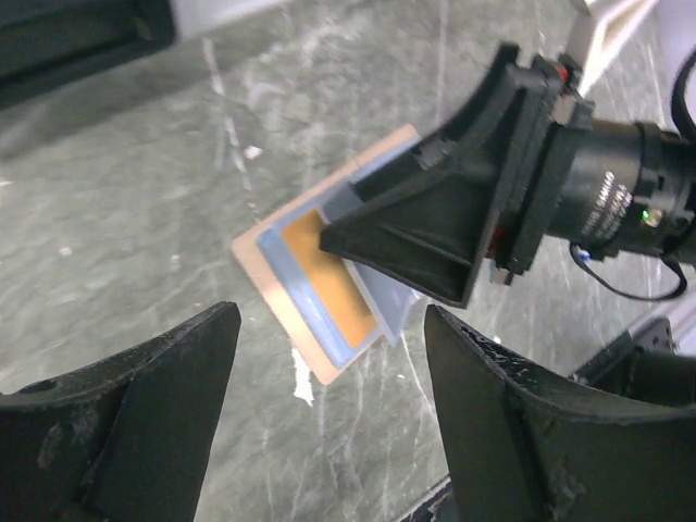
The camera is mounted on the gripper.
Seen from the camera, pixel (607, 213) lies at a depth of 0.179 m.
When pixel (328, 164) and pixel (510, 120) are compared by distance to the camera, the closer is pixel (510, 120).
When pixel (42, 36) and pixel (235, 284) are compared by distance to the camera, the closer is pixel (42, 36).
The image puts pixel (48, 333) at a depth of 0.186 m.
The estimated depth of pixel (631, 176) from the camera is 0.173 m.
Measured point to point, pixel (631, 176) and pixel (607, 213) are 0.017 m apart.
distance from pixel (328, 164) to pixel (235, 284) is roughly 0.095 m
